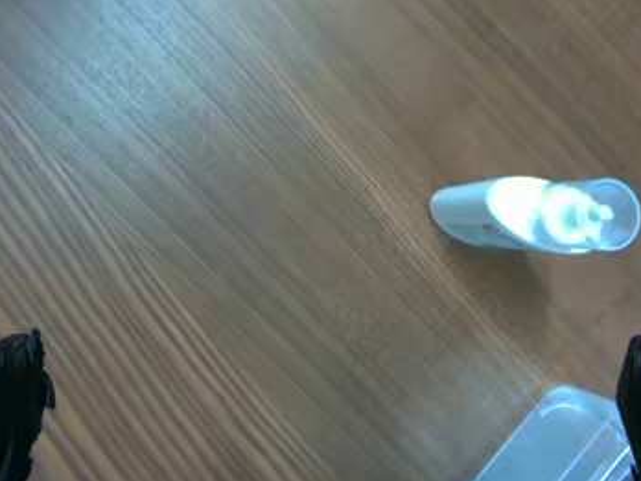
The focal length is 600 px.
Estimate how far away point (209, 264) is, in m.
0.346
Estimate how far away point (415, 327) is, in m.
0.364
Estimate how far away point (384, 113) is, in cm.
37.6
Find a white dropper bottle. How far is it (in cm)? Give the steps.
Position in the image: (512, 211)
Edges: (535, 249), (536, 179)
Apparent span = √((536 - 535)² + (249 - 179)²) = 70 px
Actual span ≈ 3.3 cm
Distance = focal length · actual span / apparent span = 600 · 3.3 / 70 = 28.3 cm
